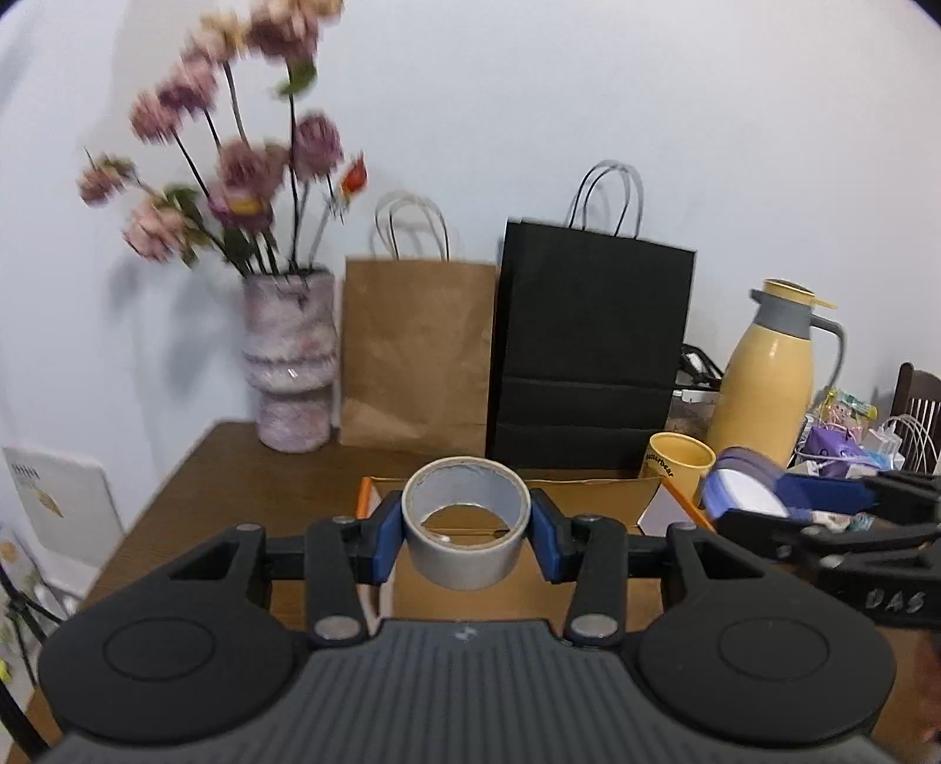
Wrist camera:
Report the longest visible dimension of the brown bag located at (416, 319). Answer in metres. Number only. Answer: 0.351
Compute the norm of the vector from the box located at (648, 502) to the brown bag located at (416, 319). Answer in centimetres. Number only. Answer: 36.8
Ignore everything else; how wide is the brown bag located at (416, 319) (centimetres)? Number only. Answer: 20.4
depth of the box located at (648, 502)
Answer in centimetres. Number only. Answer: 46.6
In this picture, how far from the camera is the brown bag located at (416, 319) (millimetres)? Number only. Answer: 567
